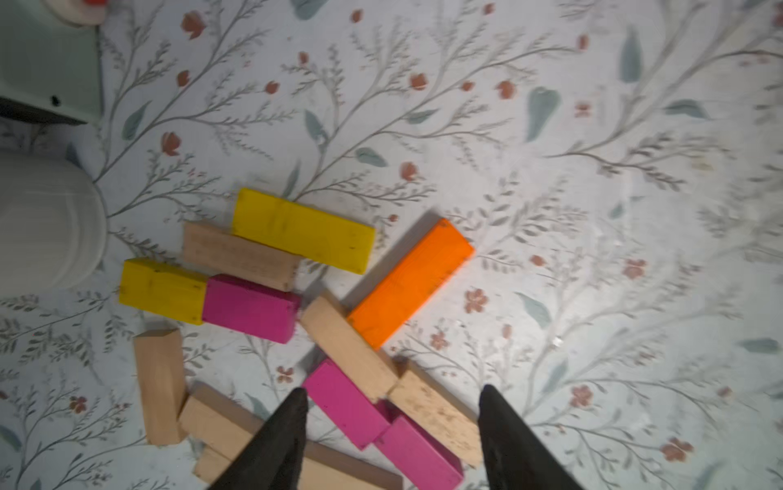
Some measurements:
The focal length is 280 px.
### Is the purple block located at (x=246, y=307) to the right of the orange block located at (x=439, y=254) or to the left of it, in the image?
Left

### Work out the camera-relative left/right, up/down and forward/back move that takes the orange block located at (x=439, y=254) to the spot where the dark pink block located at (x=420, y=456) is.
Left by 0.010 metres, then down by 0.127 metres, then forward by 0.013 metres

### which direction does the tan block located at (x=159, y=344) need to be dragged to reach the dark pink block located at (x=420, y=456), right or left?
Right

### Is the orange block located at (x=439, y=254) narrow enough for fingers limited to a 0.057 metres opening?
Yes

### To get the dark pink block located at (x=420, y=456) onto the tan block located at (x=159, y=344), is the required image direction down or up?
Up

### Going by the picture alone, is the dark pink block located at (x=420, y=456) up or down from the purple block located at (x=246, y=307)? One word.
Down

